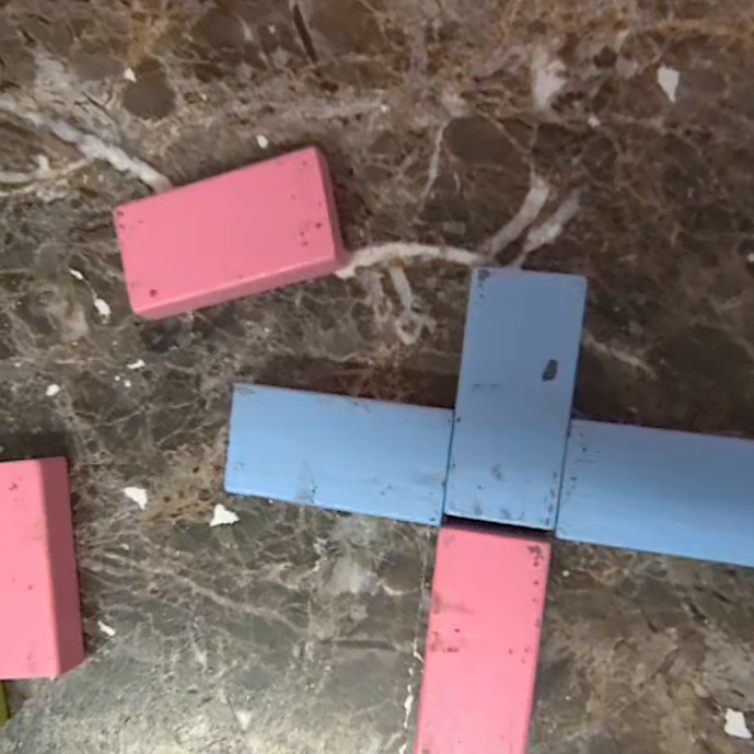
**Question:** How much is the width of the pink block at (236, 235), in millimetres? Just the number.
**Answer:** 31

